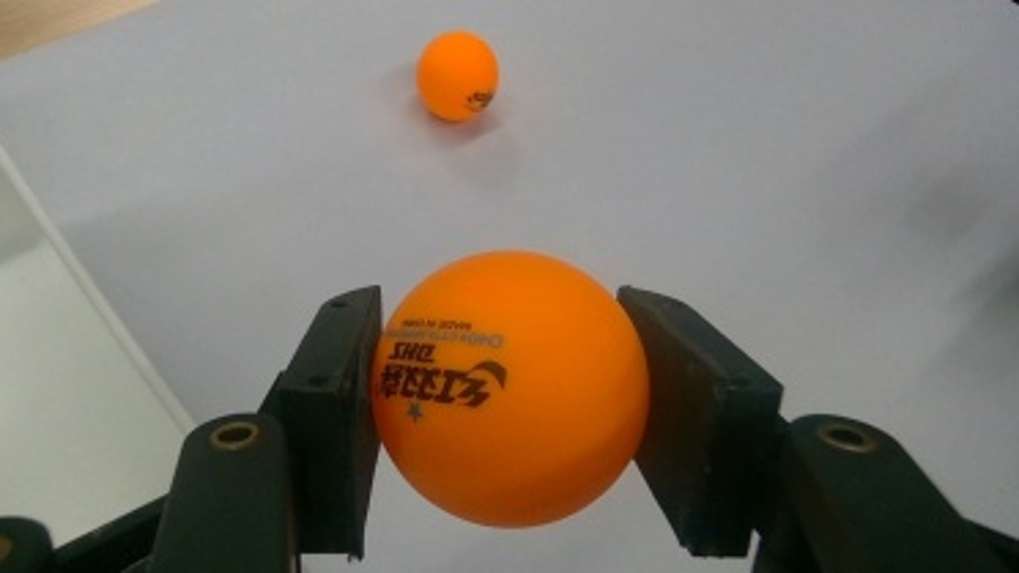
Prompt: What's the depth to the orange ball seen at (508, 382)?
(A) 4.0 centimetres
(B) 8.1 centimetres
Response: (B) 8.1 centimetres

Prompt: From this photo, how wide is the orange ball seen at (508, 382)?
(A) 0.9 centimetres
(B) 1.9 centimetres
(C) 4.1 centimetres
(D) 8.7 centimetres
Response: (C) 4.1 centimetres

